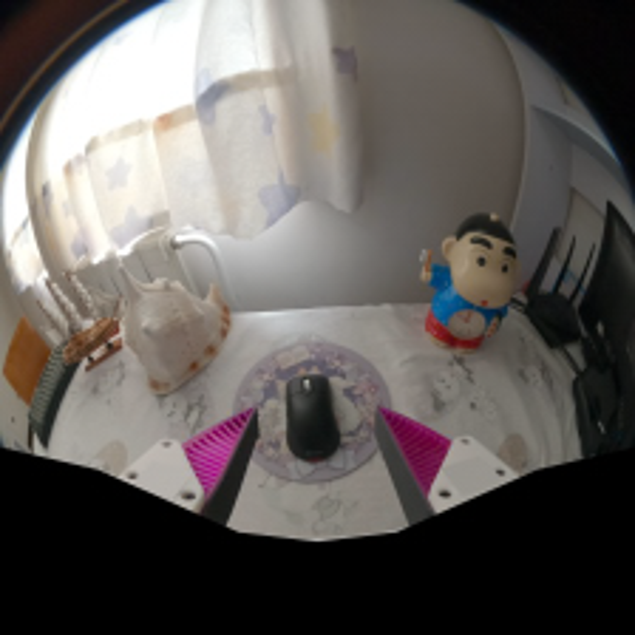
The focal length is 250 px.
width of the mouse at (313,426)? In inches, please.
Roughly 2.2 in

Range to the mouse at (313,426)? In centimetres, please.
Roughly 28.1 cm

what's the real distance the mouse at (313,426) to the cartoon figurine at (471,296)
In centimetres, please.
Roughly 26.3 cm

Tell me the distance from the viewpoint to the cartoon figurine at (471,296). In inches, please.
Roughly 11.0 in

